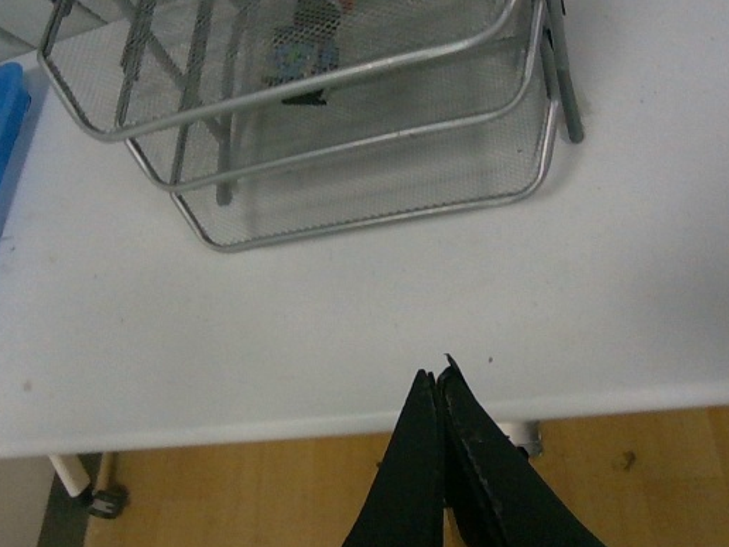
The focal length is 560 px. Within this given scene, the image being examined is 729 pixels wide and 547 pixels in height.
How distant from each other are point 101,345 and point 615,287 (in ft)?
1.282

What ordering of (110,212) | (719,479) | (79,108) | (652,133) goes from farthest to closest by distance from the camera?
(719,479), (110,212), (652,133), (79,108)

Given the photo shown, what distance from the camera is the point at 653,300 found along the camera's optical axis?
326 millimetres

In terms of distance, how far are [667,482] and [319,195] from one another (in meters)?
0.797

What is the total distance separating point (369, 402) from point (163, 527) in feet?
3.281

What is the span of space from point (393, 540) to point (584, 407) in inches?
11.29

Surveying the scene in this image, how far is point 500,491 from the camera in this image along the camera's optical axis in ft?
0.230

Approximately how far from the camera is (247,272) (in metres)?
0.438

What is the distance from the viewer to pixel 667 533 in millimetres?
877

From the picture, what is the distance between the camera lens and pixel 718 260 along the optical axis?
32.1cm

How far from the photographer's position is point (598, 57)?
397 mm

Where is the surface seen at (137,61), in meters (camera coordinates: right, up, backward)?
(-0.137, 0.128, -0.335)

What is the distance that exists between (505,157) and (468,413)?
1.093 ft

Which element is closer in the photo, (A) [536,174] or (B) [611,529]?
(A) [536,174]

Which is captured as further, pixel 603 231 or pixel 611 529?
pixel 611 529

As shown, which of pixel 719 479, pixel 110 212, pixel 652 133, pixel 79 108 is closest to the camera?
pixel 79 108

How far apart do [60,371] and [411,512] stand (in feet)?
1.571

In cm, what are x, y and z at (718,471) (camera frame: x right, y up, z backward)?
(55.5, -31.0, -88.3)

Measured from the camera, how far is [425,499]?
0.070m

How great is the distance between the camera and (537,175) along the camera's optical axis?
0.329 metres

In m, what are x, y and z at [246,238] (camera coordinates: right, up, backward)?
(-0.095, 0.028, -0.451)

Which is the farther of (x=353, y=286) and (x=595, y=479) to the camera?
(x=595, y=479)

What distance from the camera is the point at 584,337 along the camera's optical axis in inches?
13.06
